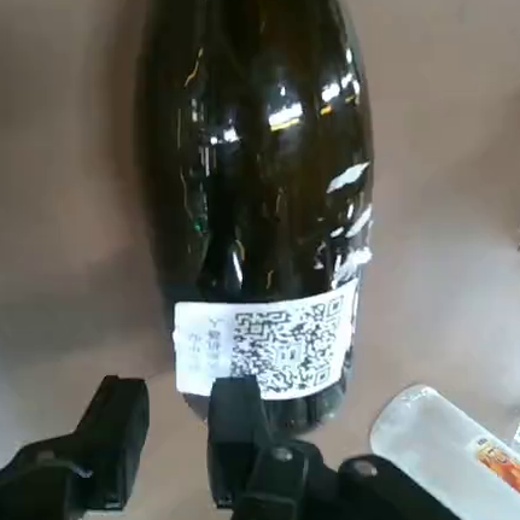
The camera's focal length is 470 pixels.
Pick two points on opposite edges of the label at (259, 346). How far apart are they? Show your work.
True span ≈ 6.8 cm
Endpoints: (176, 358), (350, 335)
Apparent span = √((350 - 176)² + (358 - 335)²) = 176 px
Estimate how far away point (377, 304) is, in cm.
35.2
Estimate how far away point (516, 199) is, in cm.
39.9
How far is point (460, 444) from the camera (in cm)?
40.7
